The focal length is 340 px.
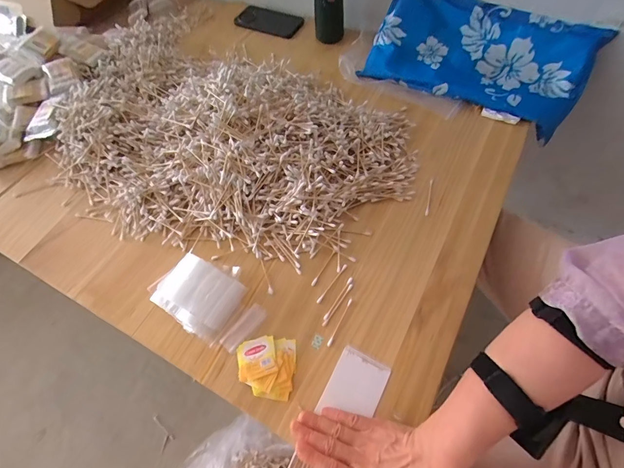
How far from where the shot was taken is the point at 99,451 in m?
0.795

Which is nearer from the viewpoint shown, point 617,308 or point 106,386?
point 617,308

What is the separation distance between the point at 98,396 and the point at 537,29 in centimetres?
114.6

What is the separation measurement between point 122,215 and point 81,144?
0.148 m

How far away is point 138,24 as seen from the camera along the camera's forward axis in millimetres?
706

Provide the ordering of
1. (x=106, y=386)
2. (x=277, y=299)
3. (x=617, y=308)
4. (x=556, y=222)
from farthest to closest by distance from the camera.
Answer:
(x=106, y=386) → (x=556, y=222) → (x=277, y=299) → (x=617, y=308)

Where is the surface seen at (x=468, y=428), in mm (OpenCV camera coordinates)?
(144, 178, 311)

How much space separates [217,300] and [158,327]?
0.088 metres

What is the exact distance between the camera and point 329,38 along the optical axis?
66.2 cm

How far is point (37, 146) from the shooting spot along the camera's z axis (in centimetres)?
60.1

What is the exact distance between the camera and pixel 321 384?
0.407m

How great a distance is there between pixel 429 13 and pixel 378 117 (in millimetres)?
168

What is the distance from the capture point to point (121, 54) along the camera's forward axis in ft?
2.160

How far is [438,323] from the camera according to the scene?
1.419ft

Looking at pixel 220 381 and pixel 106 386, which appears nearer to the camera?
pixel 220 381

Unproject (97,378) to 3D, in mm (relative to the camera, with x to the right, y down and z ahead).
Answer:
(-547, 367, 870)

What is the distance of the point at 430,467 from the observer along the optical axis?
316 mm

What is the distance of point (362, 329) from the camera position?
43.0cm

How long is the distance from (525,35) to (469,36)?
2.93 inches

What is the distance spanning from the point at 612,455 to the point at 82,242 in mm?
692

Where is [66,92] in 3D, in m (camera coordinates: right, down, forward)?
(-0.435, -0.251, 0.603)

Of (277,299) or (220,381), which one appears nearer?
(220,381)

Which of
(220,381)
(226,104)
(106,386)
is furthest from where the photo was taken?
(106,386)
